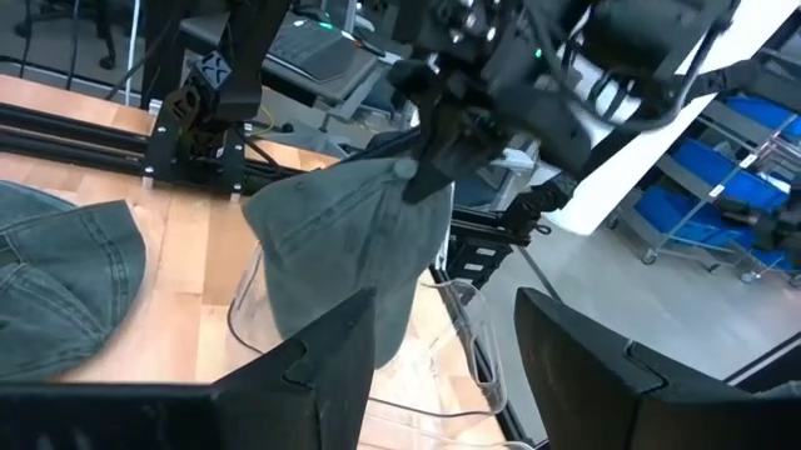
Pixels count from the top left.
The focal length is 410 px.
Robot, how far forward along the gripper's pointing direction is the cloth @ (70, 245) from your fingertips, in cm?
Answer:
approx. 25.2 centimetres
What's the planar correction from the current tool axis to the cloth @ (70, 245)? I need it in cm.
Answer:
left by 32.5 centimetres; down by 8.8 centimetres
